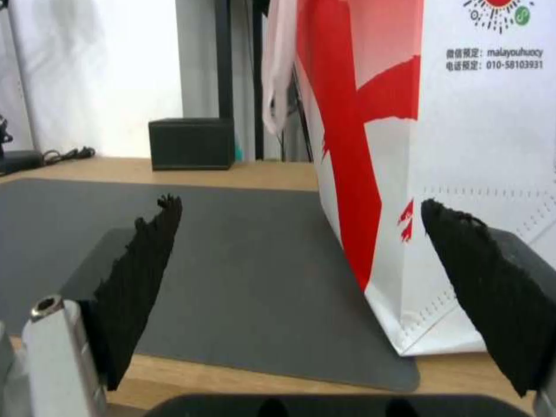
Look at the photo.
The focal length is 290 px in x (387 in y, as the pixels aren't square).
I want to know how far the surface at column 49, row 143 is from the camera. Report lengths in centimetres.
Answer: 95.7 cm
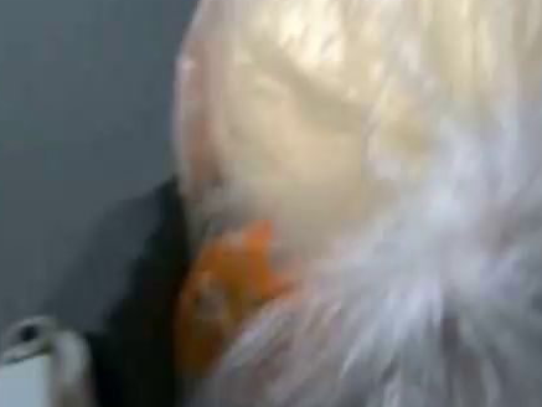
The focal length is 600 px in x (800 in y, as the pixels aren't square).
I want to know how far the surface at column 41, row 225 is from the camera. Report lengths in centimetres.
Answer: 15.1 cm
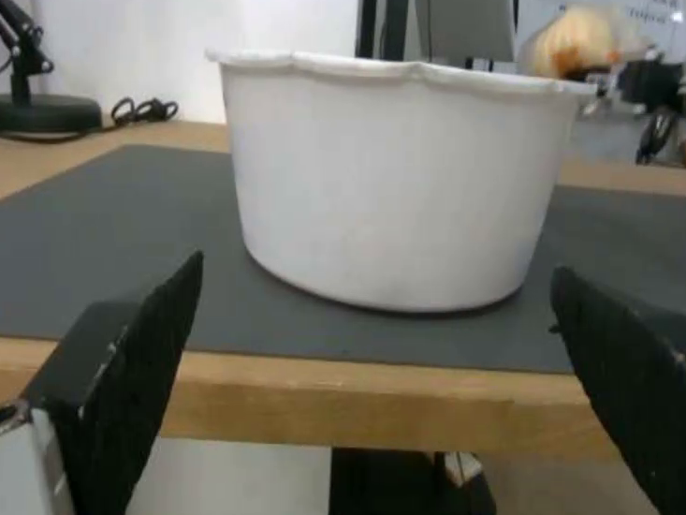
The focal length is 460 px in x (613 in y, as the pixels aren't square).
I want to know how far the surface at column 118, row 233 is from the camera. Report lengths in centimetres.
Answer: 31.4 cm
